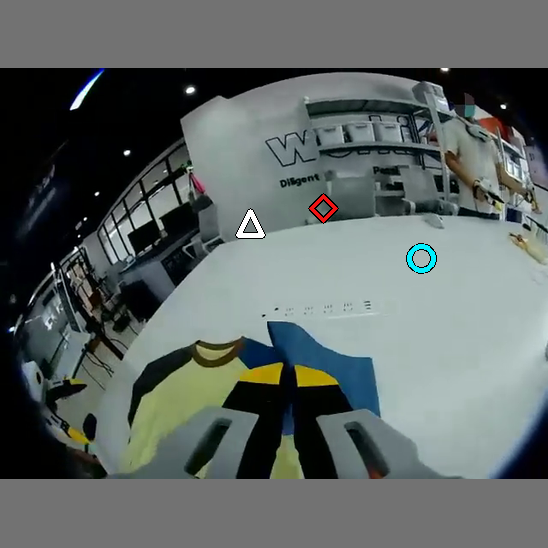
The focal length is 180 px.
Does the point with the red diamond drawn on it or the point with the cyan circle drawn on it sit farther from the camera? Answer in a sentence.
The point with the red diamond drawn on it, it's more distant.
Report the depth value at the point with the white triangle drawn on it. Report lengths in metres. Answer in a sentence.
The camera is 2.49 m from the point with the white triangle drawn on it.
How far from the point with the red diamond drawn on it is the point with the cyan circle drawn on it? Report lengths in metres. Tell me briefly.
Close to 2.09 m.
